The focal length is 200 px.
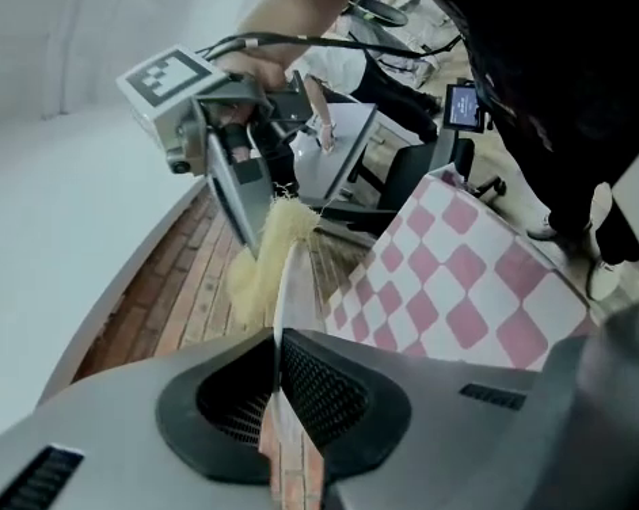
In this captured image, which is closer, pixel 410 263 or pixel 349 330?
pixel 410 263

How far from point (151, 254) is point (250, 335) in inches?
28.13

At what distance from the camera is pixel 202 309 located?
1.845ft

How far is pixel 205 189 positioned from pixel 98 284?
35.19 inches

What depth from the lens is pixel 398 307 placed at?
53.2 cm

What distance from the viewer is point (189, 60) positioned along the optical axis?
9.3 cm

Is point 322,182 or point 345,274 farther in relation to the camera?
point 322,182

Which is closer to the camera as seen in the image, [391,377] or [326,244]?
[391,377]

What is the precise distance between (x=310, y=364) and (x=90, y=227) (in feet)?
2.28

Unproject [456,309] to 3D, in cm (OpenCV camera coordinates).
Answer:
(27.8, 11.4, 39.6)

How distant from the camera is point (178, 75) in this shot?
0.09 metres

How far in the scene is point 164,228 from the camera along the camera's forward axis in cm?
59.0

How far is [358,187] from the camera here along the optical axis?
183.0cm

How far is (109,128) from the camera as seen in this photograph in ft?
2.42

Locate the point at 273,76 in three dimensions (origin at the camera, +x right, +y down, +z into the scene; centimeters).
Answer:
(-3.5, -16.3, 14.4)

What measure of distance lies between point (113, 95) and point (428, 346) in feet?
10.31

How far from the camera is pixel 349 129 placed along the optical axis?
43.79 inches
